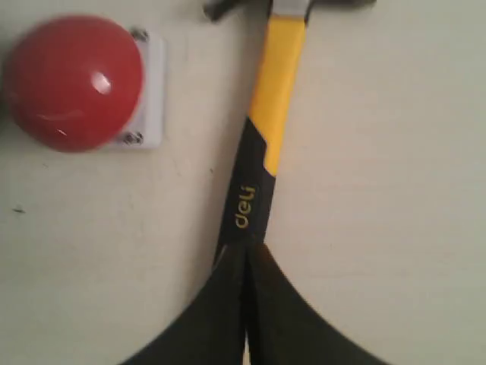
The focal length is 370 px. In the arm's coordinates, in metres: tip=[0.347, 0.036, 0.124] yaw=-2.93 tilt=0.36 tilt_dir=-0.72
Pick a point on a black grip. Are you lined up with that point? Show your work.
Black grip: at (247, 206)
Spot straight below the gripper: (286, 202)
Gap right in the image ≈ -0.024 m
Gap up in the image ≈ 0.000 m
Image right, in the arm's axes = (cos(yaw), sin(yaw)) = (cos(-2.93), sin(-2.93)) = (-0.978, -0.210)
Image up, in the arm's axes = (-sin(yaw), cos(yaw)) = (0.210, -0.978)
Move = gap right × image right + gap up × image up = -0.024 × (-0.978, -0.210) + 0.000 × (0.210, -0.978) = (0.023, 0.005) m
Goal = tip + move = (0.347, 0.036) + (0.023, 0.005) = (0.370, 0.041) m
Length of the move = √(0.023² + 0.005²) = 0.024 m
Lined up (within 0.02 m)? 0.024 ≥ 0.02, so no
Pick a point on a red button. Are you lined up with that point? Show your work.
Red button: at (74, 83)
Spot straight below the gripper: (286, 202)
Gap right in the image ≈ -0.125 m
Gap up in the image ≈ 0.075 m
Image right, in the arm's axes = (cos(yaw), sin(yaw)) = (cos(-2.93), sin(-2.93)) = (-0.978, -0.210)
Image up, in the arm's axes = (-sin(yaw), cos(yaw)) = (0.210, -0.978)
Move = gap right × image right + gap up × image up = -0.125 × (-0.978, -0.210) + 0.075 × (0.210, -0.978) = (0.138, -0.047) m
Goal = tip + move = (0.347, 0.036) + (0.138, -0.047) = (0.485, -0.011) m
Length of the move = √(0.138² + (-0.047)²) = 0.146 m
Lined up (within 0.02 m)? 0.146 ≥ 0.02, so no
